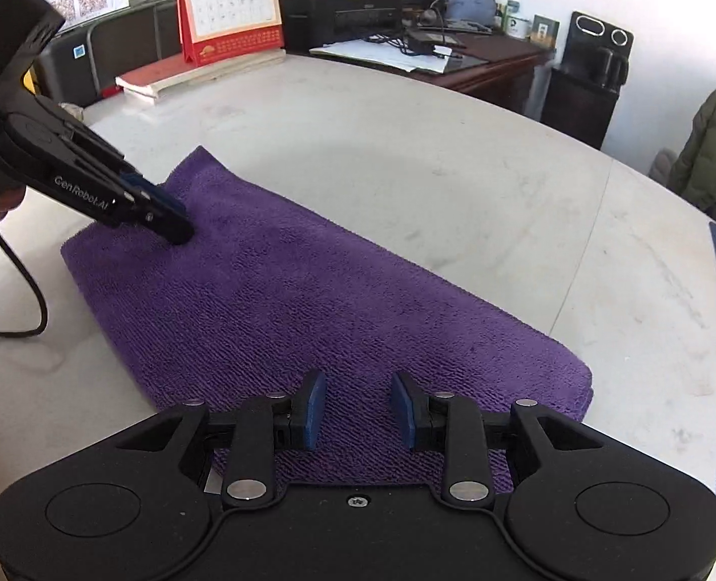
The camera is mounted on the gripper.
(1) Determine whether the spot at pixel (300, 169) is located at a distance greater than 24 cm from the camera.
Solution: yes
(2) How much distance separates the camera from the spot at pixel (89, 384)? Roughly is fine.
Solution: 16 cm
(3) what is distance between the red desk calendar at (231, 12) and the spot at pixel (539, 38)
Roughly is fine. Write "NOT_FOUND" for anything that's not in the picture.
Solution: 149 cm
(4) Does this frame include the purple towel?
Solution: yes
